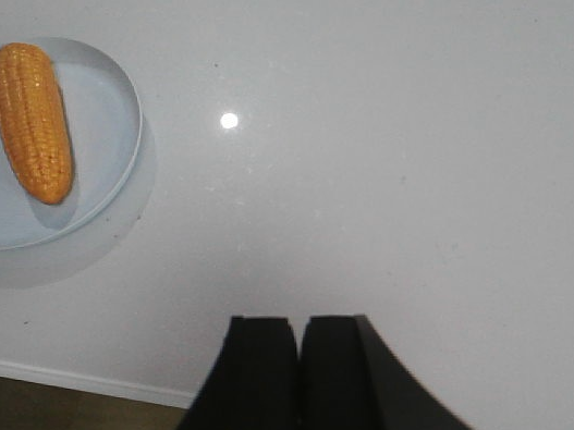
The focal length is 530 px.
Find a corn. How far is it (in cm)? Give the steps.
Pixel: (26, 97)
Opposite edges: (14, 42), (49, 203)
Size in the image = √((49 − 14)² + (203 − 42)²) = 165 px
Physical size ≈ 12.7 cm
Depth = focal length × physical size / size in the image = 530 × 12.7 / 165 = 40.8 cm
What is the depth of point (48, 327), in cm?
37.2
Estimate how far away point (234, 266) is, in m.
0.38
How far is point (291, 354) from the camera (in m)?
0.10
